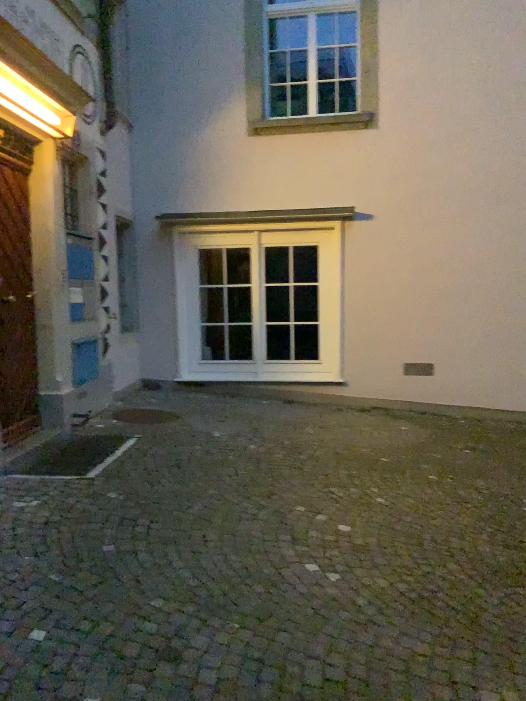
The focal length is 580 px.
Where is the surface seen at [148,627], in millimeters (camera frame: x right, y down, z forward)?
(-466, 1163, 2381)

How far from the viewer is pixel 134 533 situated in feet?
10.3

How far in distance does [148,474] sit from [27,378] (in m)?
1.53

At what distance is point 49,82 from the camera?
14.3 ft

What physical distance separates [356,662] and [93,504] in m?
1.86

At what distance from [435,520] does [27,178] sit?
394 cm

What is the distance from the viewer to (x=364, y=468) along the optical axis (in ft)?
14.7

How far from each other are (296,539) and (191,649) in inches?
42.2

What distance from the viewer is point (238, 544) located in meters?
3.12

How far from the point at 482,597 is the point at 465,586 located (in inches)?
4.0

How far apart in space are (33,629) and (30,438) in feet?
8.49

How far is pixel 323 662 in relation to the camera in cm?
225

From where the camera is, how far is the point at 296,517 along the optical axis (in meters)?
3.52

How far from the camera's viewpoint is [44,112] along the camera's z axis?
4422 millimetres

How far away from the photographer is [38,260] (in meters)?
4.74

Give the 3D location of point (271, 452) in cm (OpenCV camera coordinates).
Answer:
(8, 89, 473)

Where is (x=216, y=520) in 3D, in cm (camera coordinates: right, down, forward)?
(-26, 103, 339)

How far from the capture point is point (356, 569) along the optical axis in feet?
9.72
